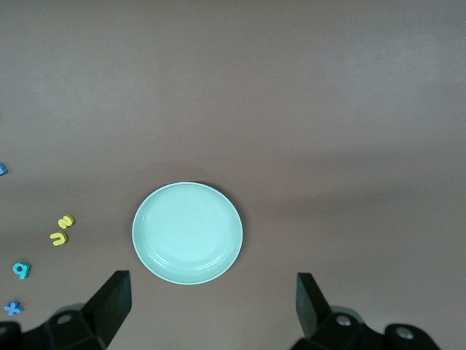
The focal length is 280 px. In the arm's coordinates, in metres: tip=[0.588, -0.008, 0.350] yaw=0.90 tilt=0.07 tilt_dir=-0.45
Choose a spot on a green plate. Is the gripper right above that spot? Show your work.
Green plate: pixel (188, 232)
Spot straight below the gripper: (223, 172)
Offset right in the image ~ -0.068 m
Offset up in the image ~ -0.112 m
Image right, in the arm's axes = (cos(yaw), sin(yaw)) = (cos(0.90), sin(0.90)) = (0.622, 0.783)
Image up, in the arm's axes = (-sin(yaw), cos(yaw)) = (-0.783, 0.622)
Move = offset right * image right + offset up * image up = -0.068 * (0.622, 0.783) + (-0.112) * (-0.783, 0.622) = (0.045, -0.123) m
New position = tip + move = (0.588, -0.008) + (0.045, -0.123) = (0.633, -0.131) m
Length of the move = sqrt(0.045**2 + (-0.123)**2) = 0.131 m
Lined up (within 0.02 m)? 0.131 >= 0.02, so no
